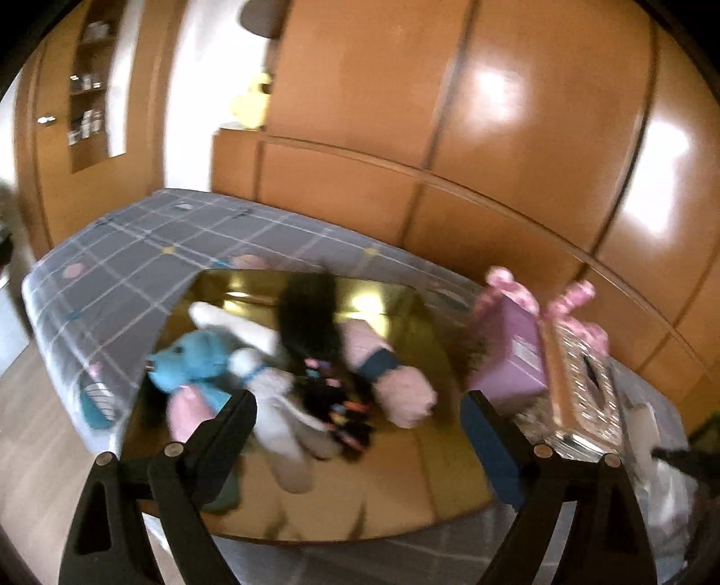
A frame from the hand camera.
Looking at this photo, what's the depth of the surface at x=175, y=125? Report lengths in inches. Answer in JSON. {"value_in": 43.0}
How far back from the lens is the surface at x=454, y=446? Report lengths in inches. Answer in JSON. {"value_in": 8.3}
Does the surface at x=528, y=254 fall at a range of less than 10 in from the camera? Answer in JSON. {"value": false}
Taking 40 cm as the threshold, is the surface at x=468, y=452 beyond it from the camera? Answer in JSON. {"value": false}
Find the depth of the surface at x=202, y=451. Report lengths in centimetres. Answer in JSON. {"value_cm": 6.6}
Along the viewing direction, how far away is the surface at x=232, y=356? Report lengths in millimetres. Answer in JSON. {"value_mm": 209}
